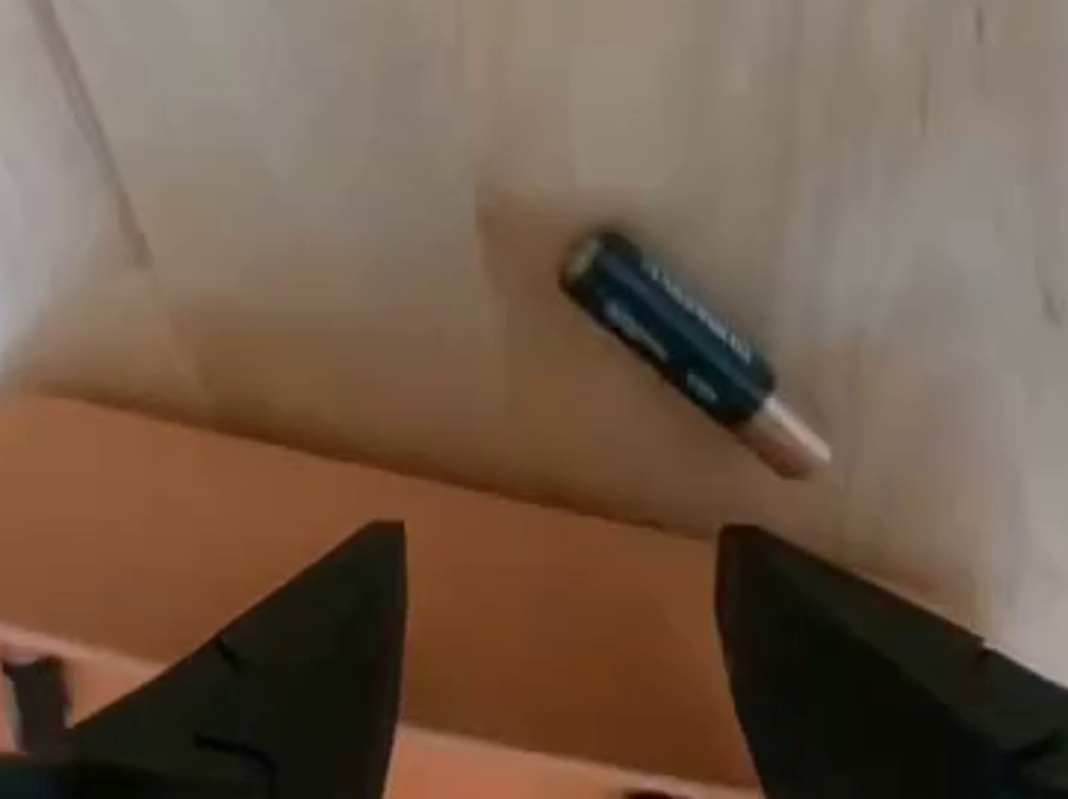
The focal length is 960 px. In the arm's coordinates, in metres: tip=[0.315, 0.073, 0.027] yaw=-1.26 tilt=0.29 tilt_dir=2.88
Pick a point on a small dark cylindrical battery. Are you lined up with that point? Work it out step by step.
Small dark cylindrical battery: at (615, 281)
Going straight down, the gripper lands at: (589, 395)
Error right in the picture ≈ 0.002 m
Error up in the picture ≈ 0.022 m
Picture right, in the arm's axes = (cos(yaw), sin(yaw)) = (cos(-1.26), sin(-1.26)) = (0.306, -0.952)
Picture up, in the arm's axes = (-sin(yaw), cos(yaw)) = (0.952, 0.306)
Move = error right × picture right + error up × picture up = 0.002 × (0.306, -0.952) + 0.022 × (0.952, 0.306) = (0.022, 0.005) m
Goal = tip + move = (0.315, 0.073) + (0.022, 0.005) = (0.337, 0.078) m
Distance to move = √(0.022² + 0.005²) = 0.023 m
Lined up (within 0.02 m)? 0.023 ≥ 0.02, so no
